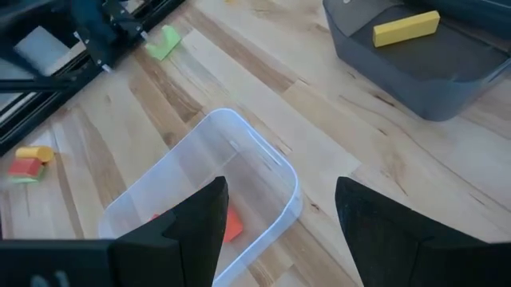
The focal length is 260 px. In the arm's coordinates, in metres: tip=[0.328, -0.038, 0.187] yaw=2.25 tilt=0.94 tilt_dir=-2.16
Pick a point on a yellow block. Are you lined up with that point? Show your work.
Yellow block: pixel (416, 26)
Where the gripper would land if lowered straight down: (337, 250)
Gap right in the image ≈ 0.135 m
Gap up in the image ≈ 0.253 m
Image right, in the arm's axes = (cos(yaw), sin(yaw)) = (cos(2.25), sin(2.25)) = (-0.628, 0.778)
Image up, in the arm's axes = (-sin(yaw), cos(yaw)) = (-0.778, -0.628)
Move = gap right × image right + gap up × image up = 0.135 × (-0.628, 0.778) + 0.253 × (-0.778, -0.628) = (-0.282, -0.054) m
New position = tip + move = (0.328, -0.038) + (-0.282, -0.054) = (0.046, -0.092) m
Length of the move = √((-0.282)² + (-0.054)²) = 0.287 m
Lined up (within 0.02 m)? 0.287 ≥ 0.02, so no
